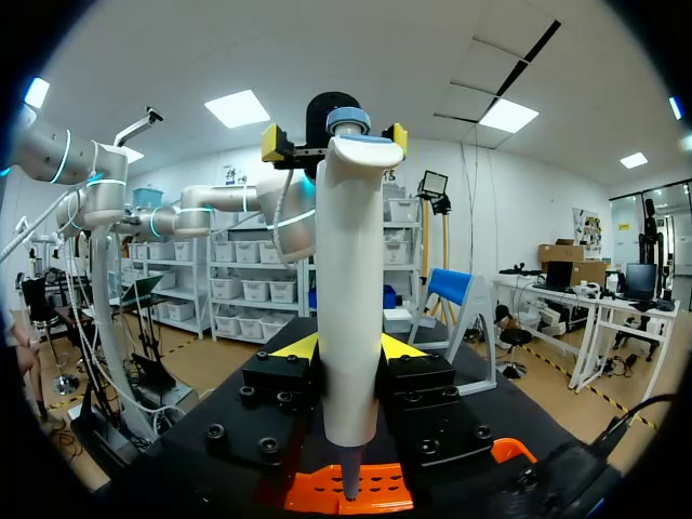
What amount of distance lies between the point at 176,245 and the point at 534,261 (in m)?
5.00

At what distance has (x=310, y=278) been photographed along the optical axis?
2.58 meters

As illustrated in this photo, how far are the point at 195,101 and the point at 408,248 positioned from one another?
2957 mm

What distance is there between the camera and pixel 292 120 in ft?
7.66

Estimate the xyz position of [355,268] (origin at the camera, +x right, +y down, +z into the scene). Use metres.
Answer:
(0.002, 0.006, 0.083)

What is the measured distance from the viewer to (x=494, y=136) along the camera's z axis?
7.706ft

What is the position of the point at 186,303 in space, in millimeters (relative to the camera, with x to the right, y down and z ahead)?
(-2332, 711, 2574)

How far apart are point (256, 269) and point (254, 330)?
81.6 cm

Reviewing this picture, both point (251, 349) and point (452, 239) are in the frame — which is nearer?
point (251, 349)

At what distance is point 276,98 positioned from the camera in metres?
1.88

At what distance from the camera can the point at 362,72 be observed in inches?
61.13

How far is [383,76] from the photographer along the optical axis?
1578 mm

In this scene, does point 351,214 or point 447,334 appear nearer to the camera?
point 351,214

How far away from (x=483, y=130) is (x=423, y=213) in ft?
5.17

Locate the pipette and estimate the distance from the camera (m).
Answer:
[348,281], 0.083 m

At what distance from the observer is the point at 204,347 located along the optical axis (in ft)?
6.69

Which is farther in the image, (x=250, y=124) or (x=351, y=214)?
(x=250, y=124)

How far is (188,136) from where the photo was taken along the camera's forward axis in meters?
2.25
